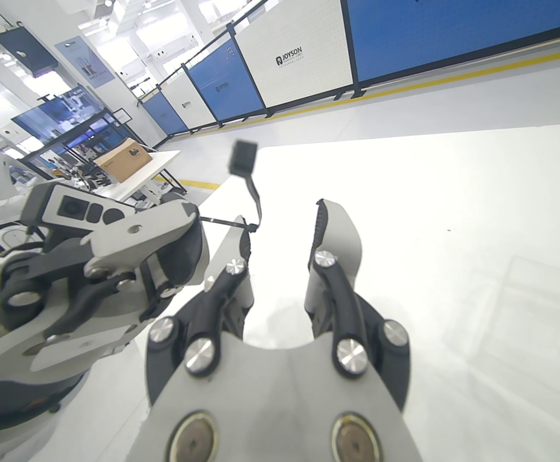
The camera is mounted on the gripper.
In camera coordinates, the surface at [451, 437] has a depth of 0.14m.
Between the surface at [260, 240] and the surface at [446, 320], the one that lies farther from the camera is the surface at [260, 240].
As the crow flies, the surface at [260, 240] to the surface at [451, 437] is 0.31m.
